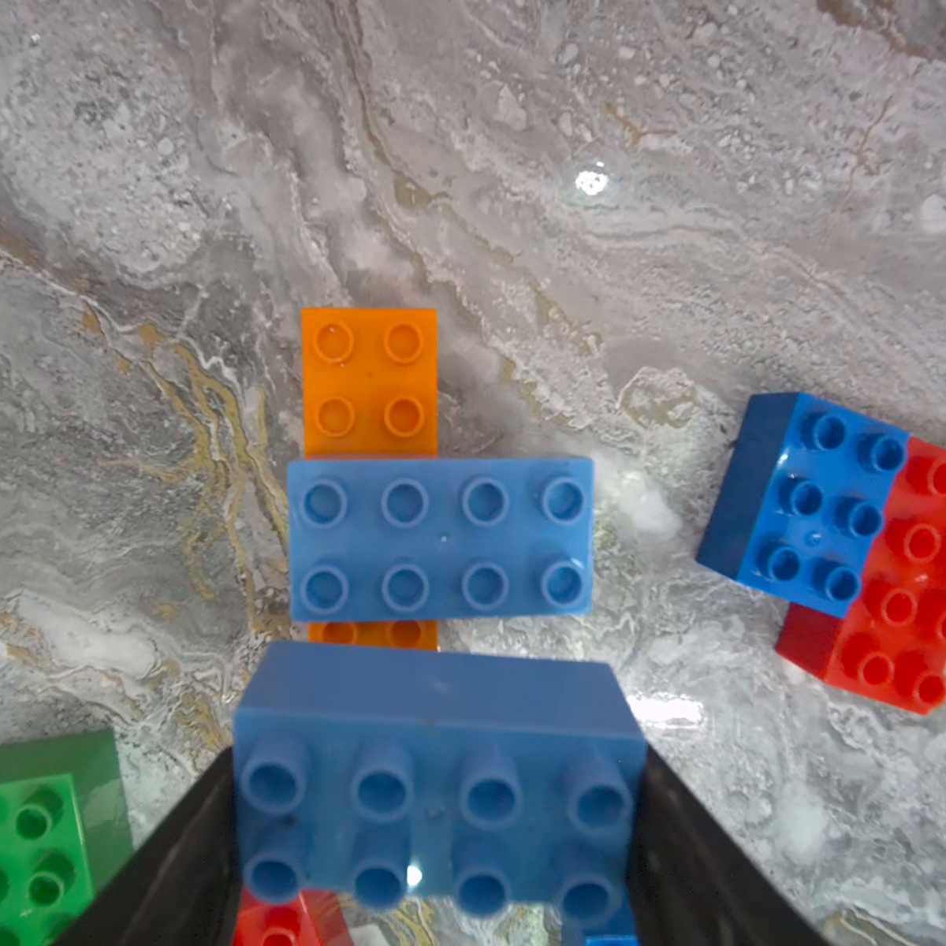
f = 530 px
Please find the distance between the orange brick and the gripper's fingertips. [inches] 3 inches
